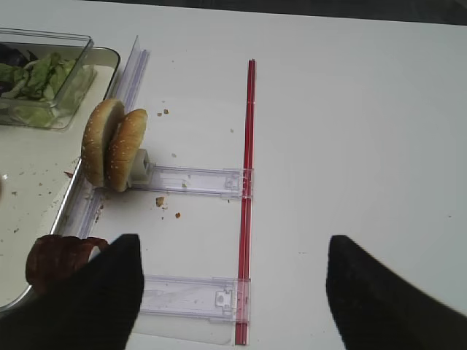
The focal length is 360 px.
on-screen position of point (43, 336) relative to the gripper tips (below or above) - below
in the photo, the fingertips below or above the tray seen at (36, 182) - below
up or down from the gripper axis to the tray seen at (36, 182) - down
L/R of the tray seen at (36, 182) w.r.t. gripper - left
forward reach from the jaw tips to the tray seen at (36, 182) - 26.5 centimeters
